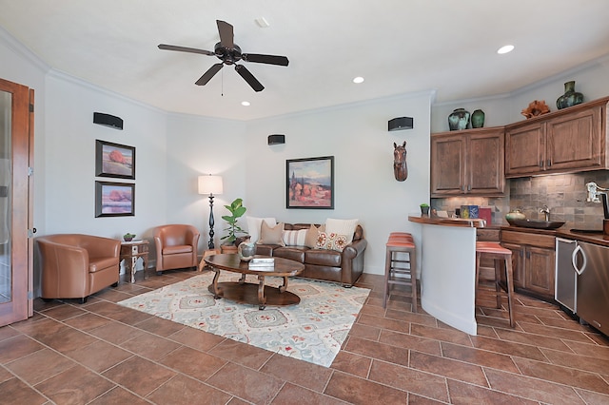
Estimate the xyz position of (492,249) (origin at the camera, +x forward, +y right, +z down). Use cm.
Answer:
(266, 189, 47)

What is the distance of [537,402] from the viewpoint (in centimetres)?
164

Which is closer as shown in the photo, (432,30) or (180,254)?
(432,30)

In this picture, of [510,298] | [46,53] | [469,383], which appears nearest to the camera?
[469,383]

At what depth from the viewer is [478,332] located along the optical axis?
8.29ft

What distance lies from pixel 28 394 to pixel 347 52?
4.03m

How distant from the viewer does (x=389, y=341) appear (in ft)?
7.70

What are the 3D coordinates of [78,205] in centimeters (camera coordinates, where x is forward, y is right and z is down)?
(397, -340, 5)

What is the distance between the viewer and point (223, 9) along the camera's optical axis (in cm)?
239

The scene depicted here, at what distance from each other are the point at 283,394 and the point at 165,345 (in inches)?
47.9

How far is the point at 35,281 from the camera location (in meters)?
3.36

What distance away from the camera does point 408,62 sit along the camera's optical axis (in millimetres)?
3320

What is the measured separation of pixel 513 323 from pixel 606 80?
10.3ft

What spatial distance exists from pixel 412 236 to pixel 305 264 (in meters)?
1.81

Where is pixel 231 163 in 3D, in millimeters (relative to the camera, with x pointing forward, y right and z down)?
(5754, -1586, -860)

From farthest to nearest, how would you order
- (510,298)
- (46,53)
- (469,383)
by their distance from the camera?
1. (46,53)
2. (510,298)
3. (469,383)

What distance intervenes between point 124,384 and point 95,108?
4.15 metres

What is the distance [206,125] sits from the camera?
5566 millimetres

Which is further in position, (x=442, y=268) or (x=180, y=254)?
(x=180, y=254)

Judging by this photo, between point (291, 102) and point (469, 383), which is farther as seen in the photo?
point (291, 102)

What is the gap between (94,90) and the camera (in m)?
4.13

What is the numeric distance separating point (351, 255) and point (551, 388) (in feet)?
7.58

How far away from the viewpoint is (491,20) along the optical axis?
2527mm
